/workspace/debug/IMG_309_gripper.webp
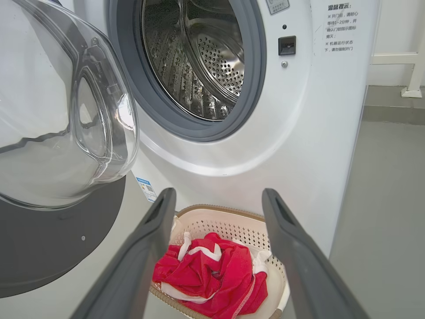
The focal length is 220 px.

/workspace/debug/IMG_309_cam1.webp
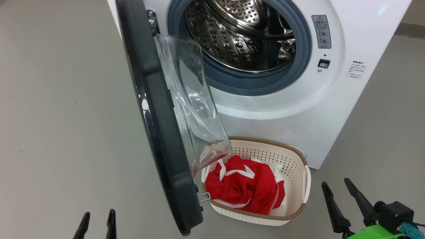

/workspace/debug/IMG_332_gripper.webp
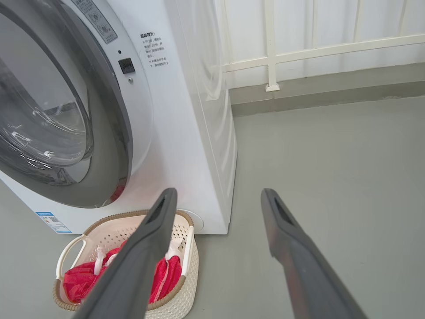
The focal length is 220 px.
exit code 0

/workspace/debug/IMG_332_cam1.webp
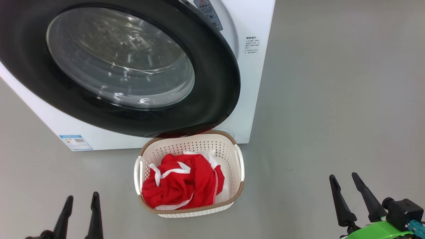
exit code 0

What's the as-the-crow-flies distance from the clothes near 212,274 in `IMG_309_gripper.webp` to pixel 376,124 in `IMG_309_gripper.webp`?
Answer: Pixel 376,124 in `IMG_309_gripper.webp` lies at a distance from the clothes near 212,274 in `IMG_309_gripper.webp` of about 92.1 cm.
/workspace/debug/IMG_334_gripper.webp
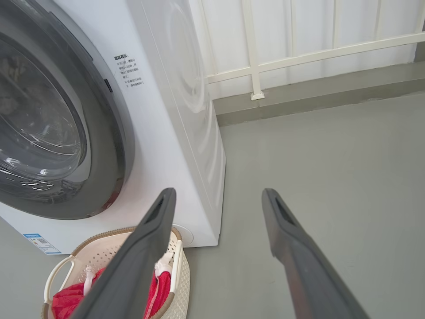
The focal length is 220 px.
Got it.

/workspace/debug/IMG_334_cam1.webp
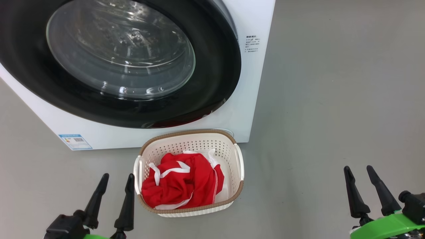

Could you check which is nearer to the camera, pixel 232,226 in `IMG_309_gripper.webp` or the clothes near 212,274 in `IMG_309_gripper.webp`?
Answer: When pixel 232,226 in `IMG_309_gripper.webp` and the clothes near 212,274 in `IMG_309_gripper.webp` are compared by distance to the camera, the closer is the clothes near 212,274 in `IMG_309_gripper.webp`.
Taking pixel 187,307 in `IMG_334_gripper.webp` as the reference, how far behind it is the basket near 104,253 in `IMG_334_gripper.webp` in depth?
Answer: The basket near 104,253 in `IMG_334_gripper.webp` sits deeper in the scene than pixel 187,307 in `IMG_334_gripper.webp`, by 10.6 cm.
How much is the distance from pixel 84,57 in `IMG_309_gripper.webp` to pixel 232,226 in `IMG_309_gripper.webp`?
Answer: The straight-line distance between pixel 84,57 in `IMG_309_gripper.webp` and pixel 232,226 in `IMG_309_gripper.webp` is 45.6 cm.
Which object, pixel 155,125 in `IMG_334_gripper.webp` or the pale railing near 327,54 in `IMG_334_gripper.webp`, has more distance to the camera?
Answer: Of the two, pixel 155,125 in `IMG_334_gripper.webp` and the pale railing near 327,54 in `IMG_334_gripper.webp`, the farther is the pale railing near 327,54 in `IMG_334_gripper.webp`.
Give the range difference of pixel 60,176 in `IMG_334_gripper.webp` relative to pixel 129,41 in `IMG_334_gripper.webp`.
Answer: Pixel 60,176 in `IMG_334_gripper.webp` is farther from the camera than pixel 129,41 in `IMG_334_gripper.webp` by 16.6 cm.
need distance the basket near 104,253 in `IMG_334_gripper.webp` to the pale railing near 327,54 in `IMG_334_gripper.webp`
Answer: The straight-line distance between the basket near 104,253 in `IMG_334_gripper.webp` and the pale railing near 327,54 in `IMG_334_gripper.webp` is 125.1 cm.
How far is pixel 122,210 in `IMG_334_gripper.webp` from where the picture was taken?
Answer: As far as I can tell, pixel 122,210 in `IMG_334_gripper.webp` is 52.9 cm from the camera.
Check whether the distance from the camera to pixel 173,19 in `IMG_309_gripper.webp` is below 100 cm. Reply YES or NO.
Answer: YES
